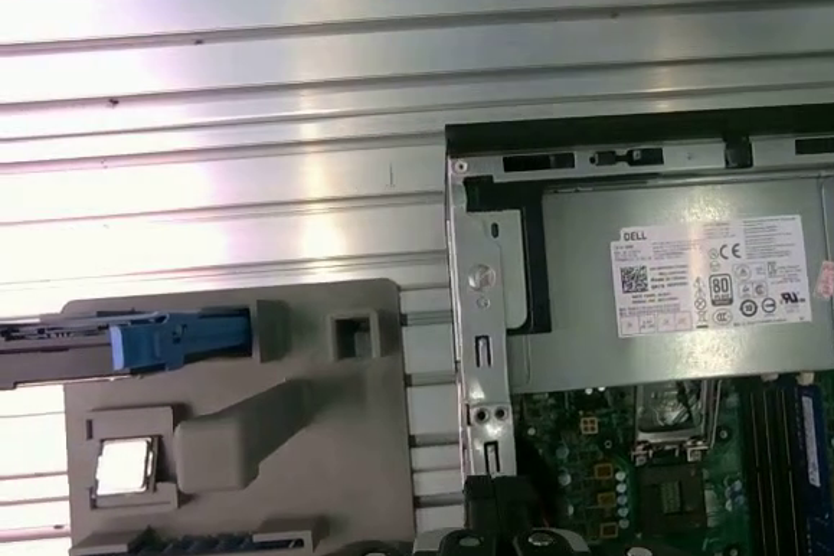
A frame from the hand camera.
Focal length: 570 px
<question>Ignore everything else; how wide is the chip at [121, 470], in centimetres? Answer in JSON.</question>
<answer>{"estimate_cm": 4}</answer>
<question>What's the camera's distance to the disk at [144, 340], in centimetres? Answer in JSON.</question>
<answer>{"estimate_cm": 22}</answer>
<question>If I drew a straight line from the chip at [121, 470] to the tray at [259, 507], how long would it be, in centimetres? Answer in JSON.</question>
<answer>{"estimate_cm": 9}</answer>
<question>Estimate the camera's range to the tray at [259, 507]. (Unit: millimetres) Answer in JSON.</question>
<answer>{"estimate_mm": 362}</answer>
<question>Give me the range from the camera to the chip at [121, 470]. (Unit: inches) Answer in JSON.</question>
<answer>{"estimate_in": 14}</answer>
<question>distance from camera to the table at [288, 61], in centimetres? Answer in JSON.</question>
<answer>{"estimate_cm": 38}</answer>
